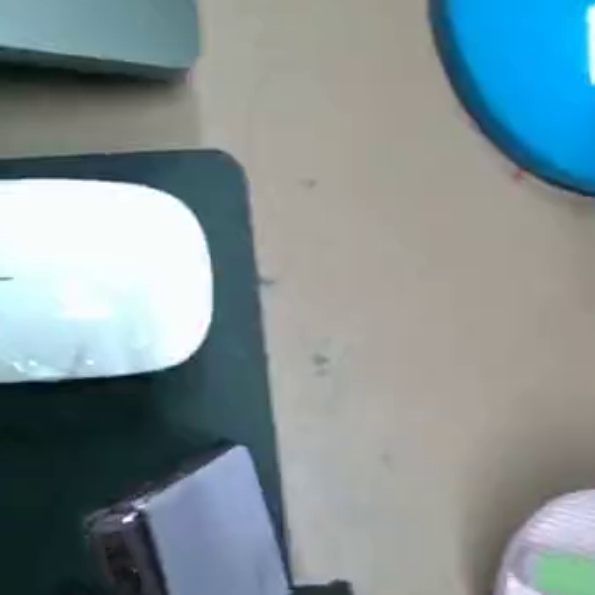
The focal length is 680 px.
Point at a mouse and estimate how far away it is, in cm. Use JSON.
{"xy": [16, 281], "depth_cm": 18.8}
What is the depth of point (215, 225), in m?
0.223
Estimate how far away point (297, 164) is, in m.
0.230
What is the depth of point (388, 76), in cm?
23.7
